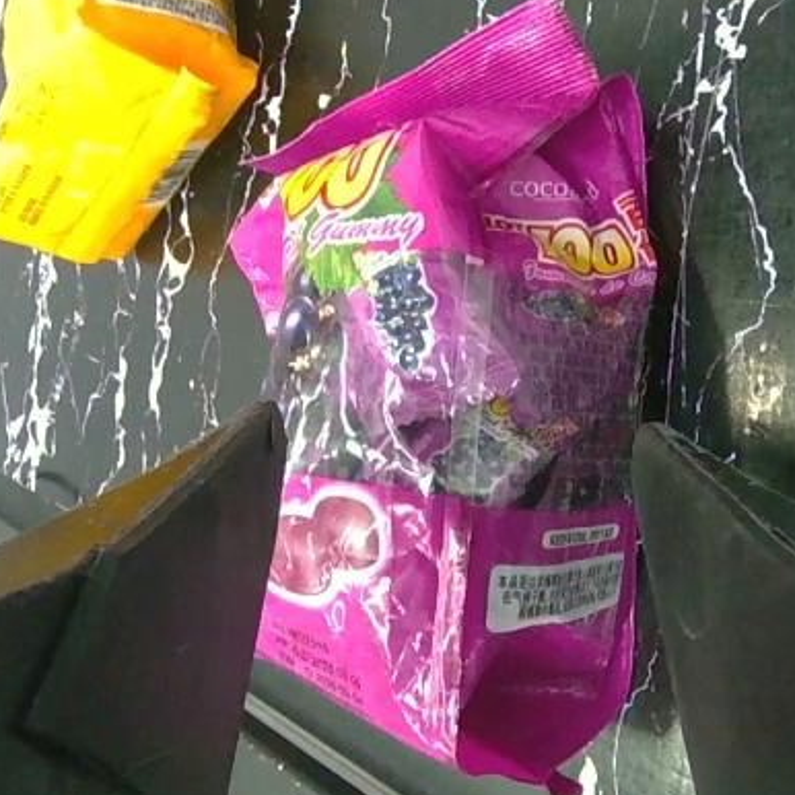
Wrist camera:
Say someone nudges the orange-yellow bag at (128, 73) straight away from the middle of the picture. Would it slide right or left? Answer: Left
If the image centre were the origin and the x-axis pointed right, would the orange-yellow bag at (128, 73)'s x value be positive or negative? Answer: Negative
